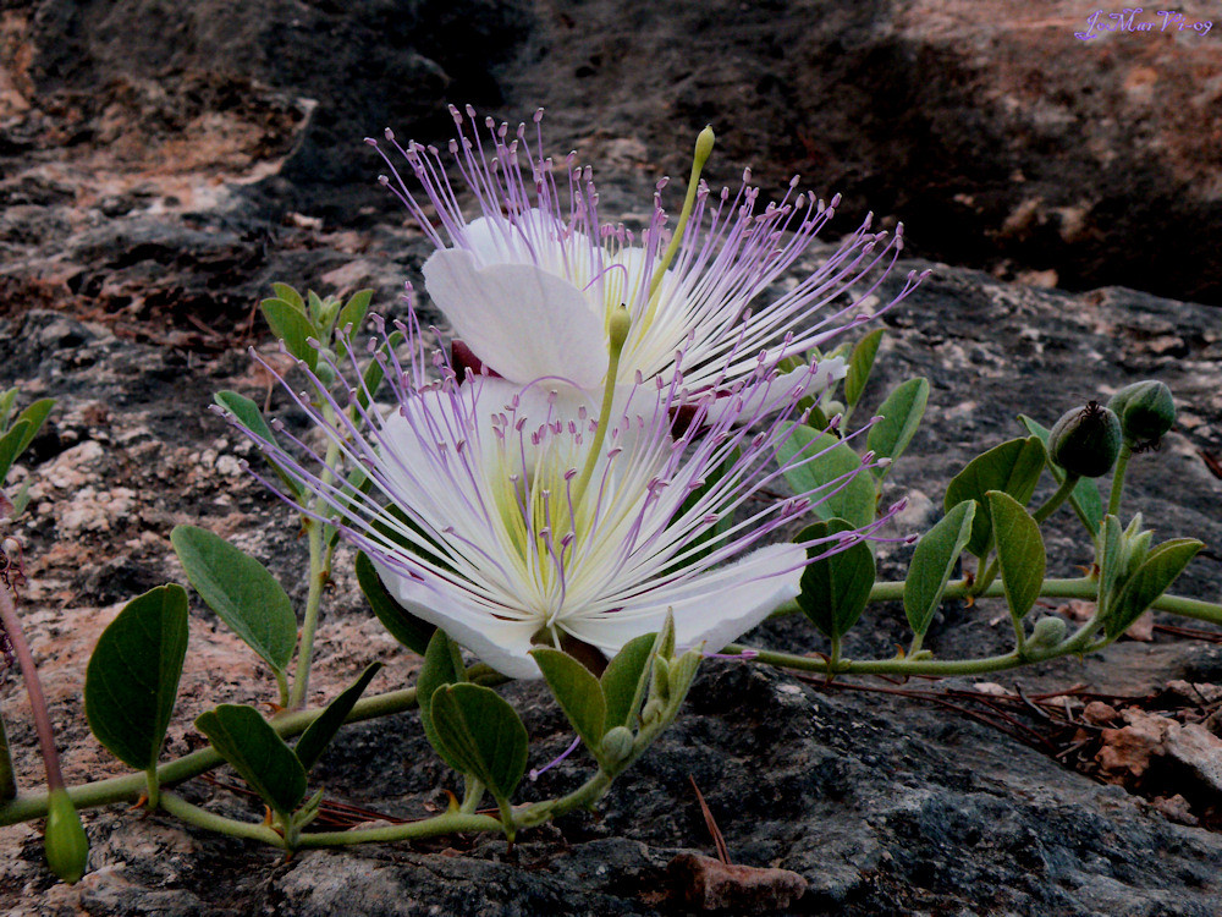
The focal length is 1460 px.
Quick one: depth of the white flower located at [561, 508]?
15.9 cm
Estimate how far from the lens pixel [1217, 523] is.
23.2 cm
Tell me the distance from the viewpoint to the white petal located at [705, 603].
14.5 cm
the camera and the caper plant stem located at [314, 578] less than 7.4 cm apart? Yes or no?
no
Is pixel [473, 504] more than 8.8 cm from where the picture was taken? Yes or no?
yes
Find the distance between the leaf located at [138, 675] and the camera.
13.9 cm
